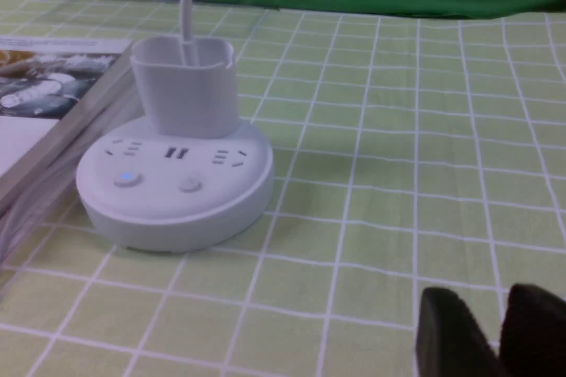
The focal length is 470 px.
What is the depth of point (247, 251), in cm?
30.4
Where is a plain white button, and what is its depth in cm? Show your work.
Position in the image: (128, 178)
Edge pixels: (113, 180), (142, 177)
Span in pixels = √((142 - 113)² + (180 - 177)²) = 29 px
True span ≈ 1.8 cm
Distance from the camera = focal length · true span / span in pixels = 470 · 1.8 / 29 = 29.2 cm
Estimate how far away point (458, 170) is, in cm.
36.6
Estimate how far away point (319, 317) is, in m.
0.266
